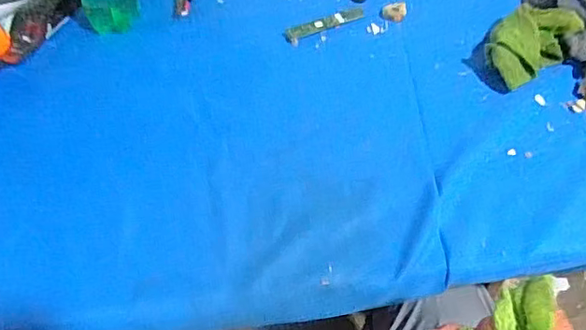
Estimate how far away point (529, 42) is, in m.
0.52
